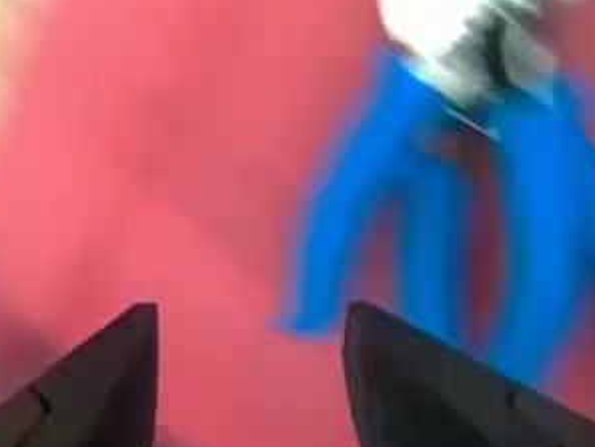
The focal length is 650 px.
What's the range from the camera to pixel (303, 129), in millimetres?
184
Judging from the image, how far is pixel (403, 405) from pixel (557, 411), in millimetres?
19
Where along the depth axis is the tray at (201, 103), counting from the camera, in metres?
0.187
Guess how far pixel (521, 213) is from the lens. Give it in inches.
6.0
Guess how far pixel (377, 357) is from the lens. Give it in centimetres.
9.2
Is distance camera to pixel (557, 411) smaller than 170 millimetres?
yes
